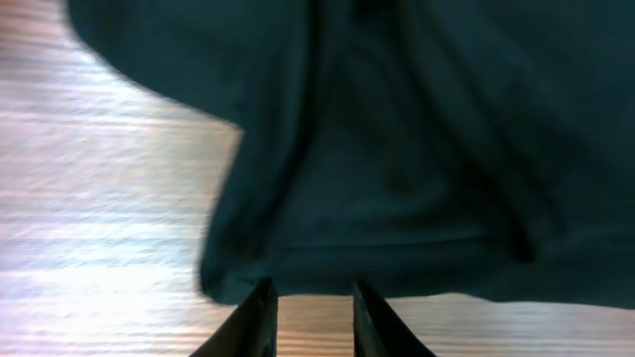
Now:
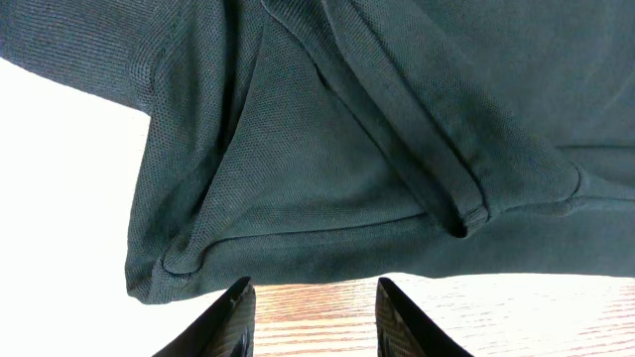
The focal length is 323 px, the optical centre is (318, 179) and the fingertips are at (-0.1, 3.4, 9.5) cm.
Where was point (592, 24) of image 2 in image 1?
out of view
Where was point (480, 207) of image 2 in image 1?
[550, 232]
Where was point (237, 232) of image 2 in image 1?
[298, 242]
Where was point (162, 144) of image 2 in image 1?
[247, 155]
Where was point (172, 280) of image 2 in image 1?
[242, 284]
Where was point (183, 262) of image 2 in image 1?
[252, 267]
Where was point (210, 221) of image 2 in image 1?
[280, 230]
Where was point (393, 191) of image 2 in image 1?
[459, 211]
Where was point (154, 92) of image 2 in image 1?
[244, 109]
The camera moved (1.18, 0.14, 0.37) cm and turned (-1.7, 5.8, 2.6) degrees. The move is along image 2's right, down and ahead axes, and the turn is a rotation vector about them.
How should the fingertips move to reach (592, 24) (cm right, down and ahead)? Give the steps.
Same point in image 1: out of view, so can't triangulate
Estimated depth ≈ 15.8 cm
Right of the camera ≈ 13.6 cm
Down from the camera ≈ -7.7 cm
Offset = (right, down, depth) - fingertips = (13.6, -7.7, 15.8) - (-0.1, 3.4, 9.5) = (13.7, -11.1, 6.3) cm
Between the fingers? no
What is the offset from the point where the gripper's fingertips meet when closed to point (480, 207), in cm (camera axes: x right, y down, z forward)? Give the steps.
Same point in image 1: (550, 232)
Lens distortion: small, but the parallax is too slight for a reliable depth
Estimated depth ≈ 16.0 cm
Right of the camera = (x - centre x) · depth / focal length = (480 - 318) · 16.0 / 323 = 8.0 cm
Down from the camera = (y - centre y) · depth / focal length = (207 - 179) · 16.0 / 323 = 1.4 cm
Offset = (right, down, depth) - fingertips = (8.0, 1.4, 16.0) - (-0.1, 3.4, 9.5) = (8.1, -2.0, 6.5) cm
Between the fingers? no
